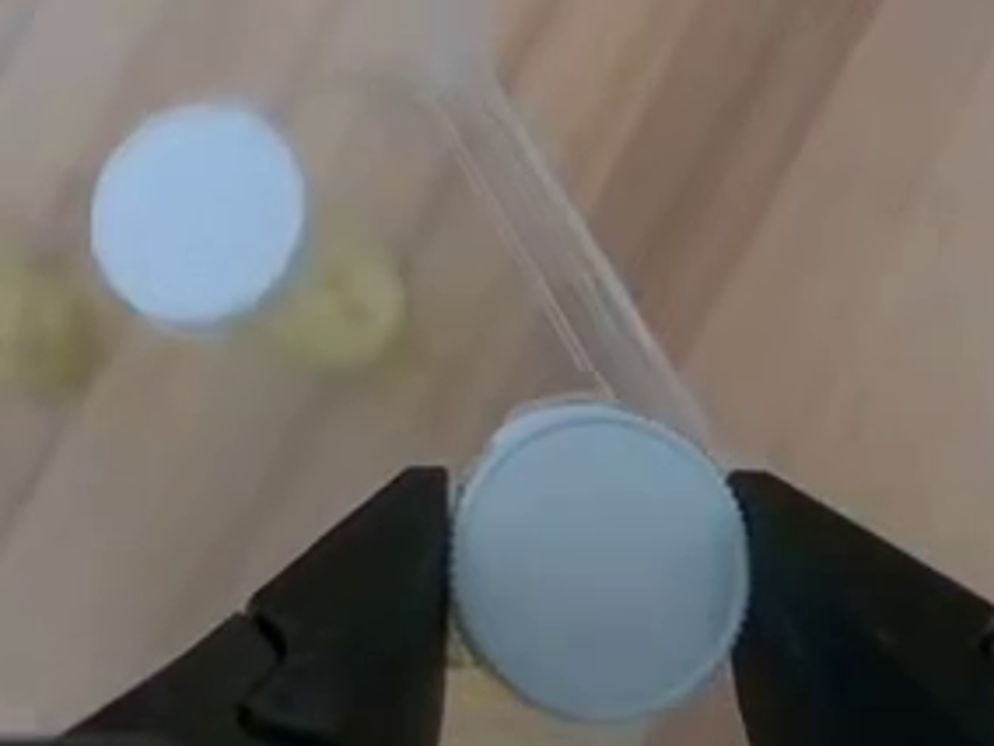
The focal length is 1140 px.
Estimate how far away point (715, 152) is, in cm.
17.8
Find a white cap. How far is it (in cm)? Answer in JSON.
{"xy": [596, 516], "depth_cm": 9.0}
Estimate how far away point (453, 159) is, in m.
0.184
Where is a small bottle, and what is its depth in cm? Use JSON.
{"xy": [222, 257], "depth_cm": 12.5}
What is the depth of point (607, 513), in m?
0.090
